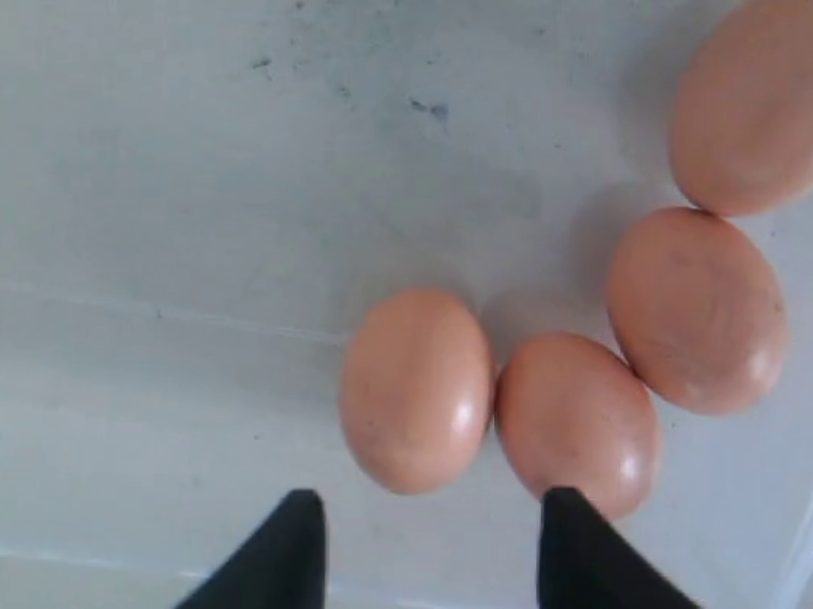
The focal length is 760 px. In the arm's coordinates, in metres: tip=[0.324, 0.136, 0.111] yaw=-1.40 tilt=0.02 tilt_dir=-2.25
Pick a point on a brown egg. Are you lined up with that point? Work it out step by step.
Brown egg: pixel (779, 97)
Going straight down, the gripper lands at: (428, 361)
Offset right in the picture: about 0.076 m
Offset up in the picture: about 0.063 m
Picture right, in the arm's axes = (cos(yaw), sin(yaw)) = (cos(-1.40), sin(-1.40)) = (0.170, -0.985)
Picture up, in the arm's axes = (-sin(yaw), cos(yaw)) = (0.985, 0.170)
Move = offset right * picture right + offset up * picture up = 0.076 * (0.170, -0.985) + 0.063 * (0.985, 0.170) = (0.075, -0.064) m
Target = tip + move = (0.324, 0.136) + (0.075, -0.064) = (0.399, 0.072) m
Length of the move = sqrt(0.075^2 + (-0.064)^2) = 0.099 m
Lined up (within 0.02 m)? 0.099 >= 0.02, so no
